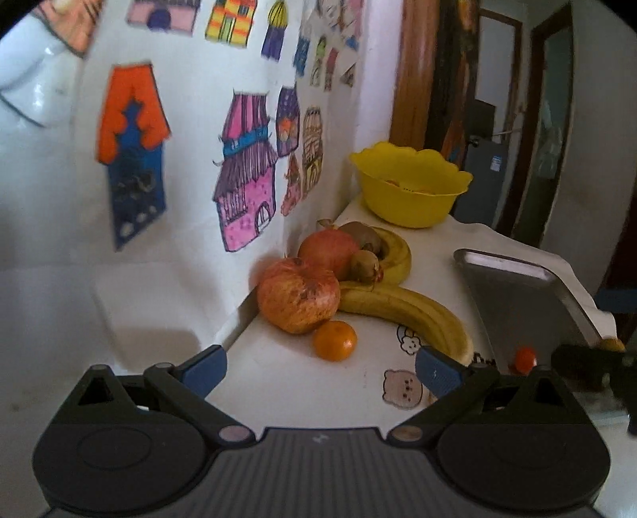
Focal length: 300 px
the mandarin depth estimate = 22 cm
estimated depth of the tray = 35 cm
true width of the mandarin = 3 cm
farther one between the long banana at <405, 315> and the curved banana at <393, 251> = the curved banana
